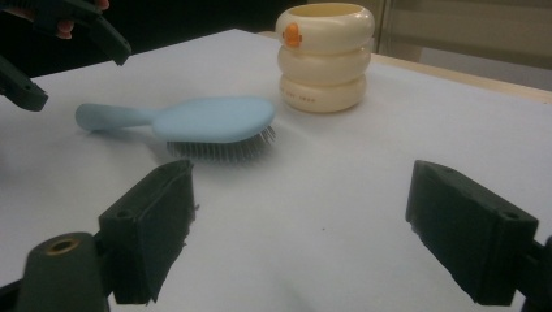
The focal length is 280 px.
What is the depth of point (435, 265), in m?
0.164
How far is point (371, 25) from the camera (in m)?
0.282
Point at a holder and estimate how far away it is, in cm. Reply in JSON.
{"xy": [326, 55], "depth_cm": 28.2}
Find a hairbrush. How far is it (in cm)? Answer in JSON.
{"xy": [210, 120], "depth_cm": 24.5}
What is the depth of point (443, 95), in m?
0.348
